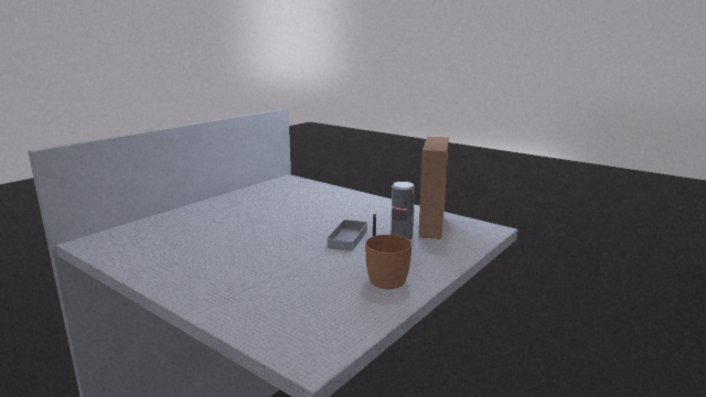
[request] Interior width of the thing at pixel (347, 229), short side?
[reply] around 0.06 m
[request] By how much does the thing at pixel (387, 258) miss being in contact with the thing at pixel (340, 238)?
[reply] around 0.12 m
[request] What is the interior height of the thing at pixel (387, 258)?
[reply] around 0.08 m
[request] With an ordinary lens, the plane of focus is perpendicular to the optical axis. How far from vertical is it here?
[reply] around 19°
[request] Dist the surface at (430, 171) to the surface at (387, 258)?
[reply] around 0.30 m
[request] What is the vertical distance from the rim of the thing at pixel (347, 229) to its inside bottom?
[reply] around 0.02 m
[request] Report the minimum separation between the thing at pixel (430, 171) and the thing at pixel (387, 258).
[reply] around 0.19 m
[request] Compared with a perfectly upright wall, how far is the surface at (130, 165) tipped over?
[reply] around 0°
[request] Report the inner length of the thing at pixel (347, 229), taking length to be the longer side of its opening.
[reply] around 0.13 m
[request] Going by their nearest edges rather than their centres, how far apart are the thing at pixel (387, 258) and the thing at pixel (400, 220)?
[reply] around 0.15 m
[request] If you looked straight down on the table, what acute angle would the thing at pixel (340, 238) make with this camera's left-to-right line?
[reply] around 73°
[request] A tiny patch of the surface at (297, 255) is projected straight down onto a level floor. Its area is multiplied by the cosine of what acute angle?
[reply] around 0°
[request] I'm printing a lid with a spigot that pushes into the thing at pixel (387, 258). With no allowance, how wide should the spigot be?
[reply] around 0.09 m
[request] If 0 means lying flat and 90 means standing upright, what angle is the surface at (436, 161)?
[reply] around 90°
